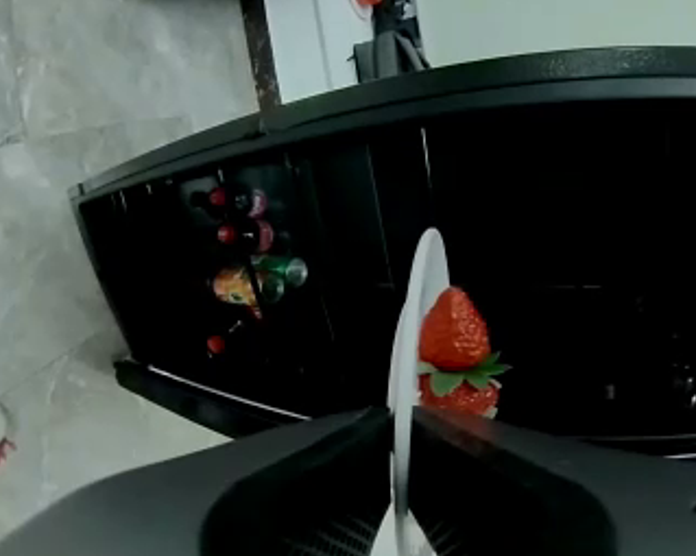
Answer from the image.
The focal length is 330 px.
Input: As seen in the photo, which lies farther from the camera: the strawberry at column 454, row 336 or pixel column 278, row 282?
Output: Pixel column 278, row 282.
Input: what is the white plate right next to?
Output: the white plate is next to the red strawberries with green leaves.
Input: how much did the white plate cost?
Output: can't tell that from a photo
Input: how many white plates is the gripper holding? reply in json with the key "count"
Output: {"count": 1}
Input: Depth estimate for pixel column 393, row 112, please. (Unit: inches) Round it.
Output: Around 8 inches.
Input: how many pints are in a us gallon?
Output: there are 8 pints in a us gallon.
